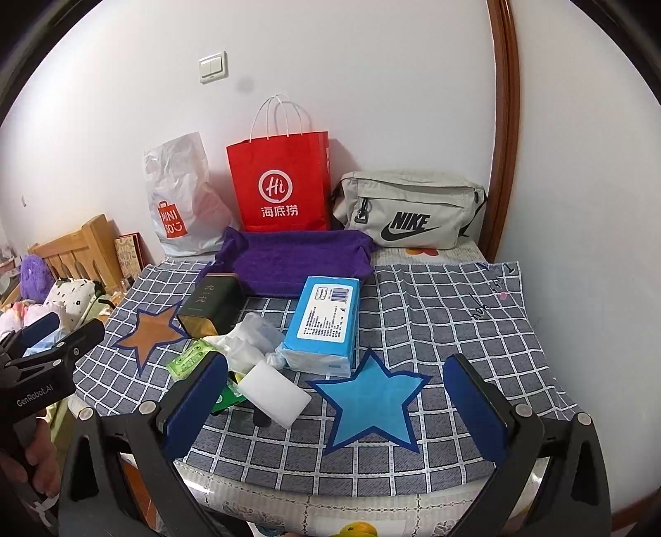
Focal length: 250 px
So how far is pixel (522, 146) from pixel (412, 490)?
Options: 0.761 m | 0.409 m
0.761 m
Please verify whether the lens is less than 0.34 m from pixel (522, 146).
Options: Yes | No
No
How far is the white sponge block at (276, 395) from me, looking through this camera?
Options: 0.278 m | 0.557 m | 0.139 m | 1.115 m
0.278 m
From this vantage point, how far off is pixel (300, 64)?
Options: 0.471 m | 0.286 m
0.471 m
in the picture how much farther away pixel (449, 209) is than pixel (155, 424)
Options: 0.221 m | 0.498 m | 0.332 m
0.498 m
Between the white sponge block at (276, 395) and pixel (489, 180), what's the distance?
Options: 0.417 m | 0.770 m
0.770 m
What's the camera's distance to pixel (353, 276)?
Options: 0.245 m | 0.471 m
0.471 m
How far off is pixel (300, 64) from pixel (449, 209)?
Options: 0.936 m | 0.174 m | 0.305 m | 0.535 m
0.535 m
